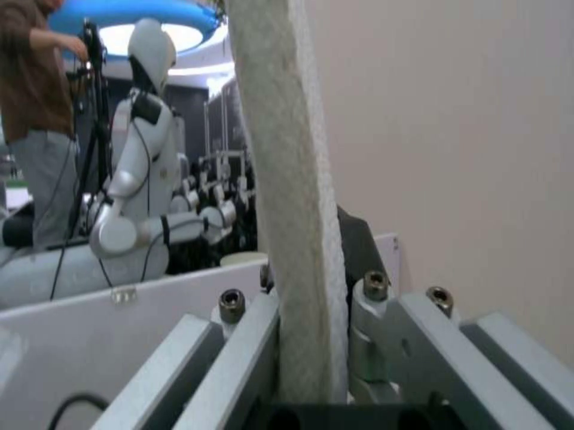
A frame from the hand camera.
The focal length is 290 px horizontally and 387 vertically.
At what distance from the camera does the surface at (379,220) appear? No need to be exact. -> Somewhere near 43 inches.
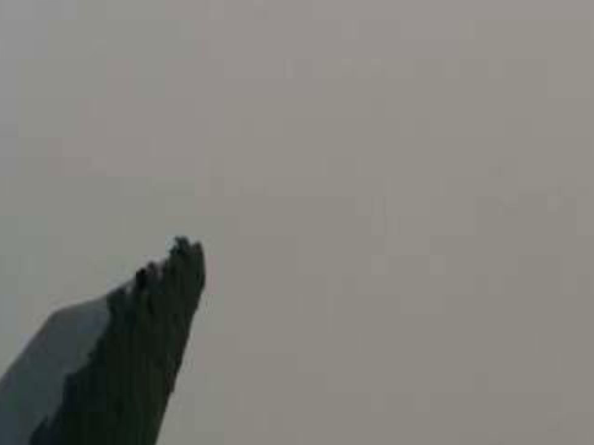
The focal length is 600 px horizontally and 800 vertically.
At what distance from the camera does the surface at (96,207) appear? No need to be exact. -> Somewhere near 48 inches.
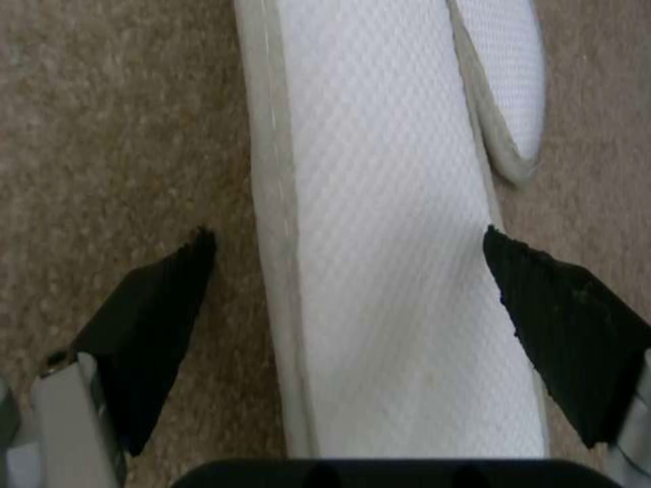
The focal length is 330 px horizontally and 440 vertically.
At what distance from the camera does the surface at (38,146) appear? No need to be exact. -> Somewhere near 3 inches.
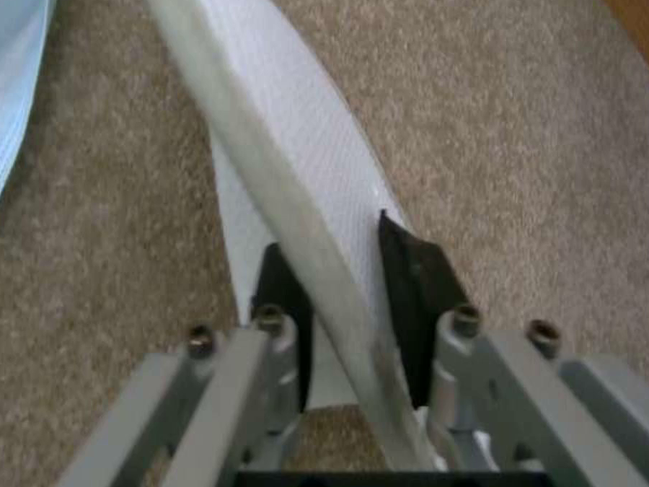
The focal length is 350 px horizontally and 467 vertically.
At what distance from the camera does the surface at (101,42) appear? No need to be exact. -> Somewhere near 5 inches.
